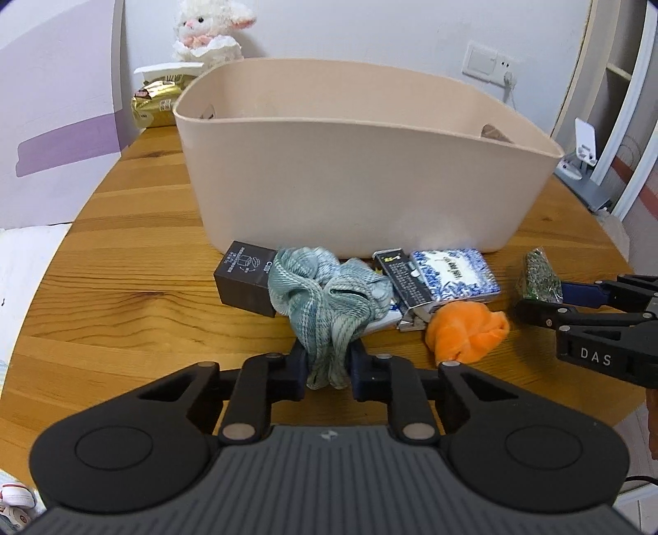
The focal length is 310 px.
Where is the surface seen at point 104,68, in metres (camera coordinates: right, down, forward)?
(-0.462, -0.407, 0.396)

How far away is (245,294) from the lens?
18.9cm

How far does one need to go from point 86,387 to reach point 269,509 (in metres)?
0.19

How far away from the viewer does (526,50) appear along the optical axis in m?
0.53

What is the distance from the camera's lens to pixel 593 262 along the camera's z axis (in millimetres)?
289

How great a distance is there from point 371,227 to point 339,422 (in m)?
0.13

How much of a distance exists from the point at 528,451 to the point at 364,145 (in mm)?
150

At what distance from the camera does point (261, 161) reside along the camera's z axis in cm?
15.7

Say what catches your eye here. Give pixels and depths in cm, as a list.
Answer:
- black box (245, 280): 18.1 cm
- wooden table (123, 255): 22.6 cm
- green plaid cloth (329, 296): 14.1 cm
- beige bin (362, 173): 16.8 cm

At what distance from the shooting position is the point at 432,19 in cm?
49.5

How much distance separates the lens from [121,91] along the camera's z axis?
0.47m

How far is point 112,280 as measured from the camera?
0.677ft

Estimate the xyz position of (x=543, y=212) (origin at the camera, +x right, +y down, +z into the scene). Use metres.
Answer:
(0.296, -0.077, 0.348)

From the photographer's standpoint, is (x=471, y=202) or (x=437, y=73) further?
(x=437, y=73)

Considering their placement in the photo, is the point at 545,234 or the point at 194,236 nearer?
the point at 194,236

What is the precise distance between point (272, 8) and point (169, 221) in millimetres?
528

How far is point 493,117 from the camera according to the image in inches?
10.81

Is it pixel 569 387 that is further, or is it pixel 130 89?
pixel 130 89
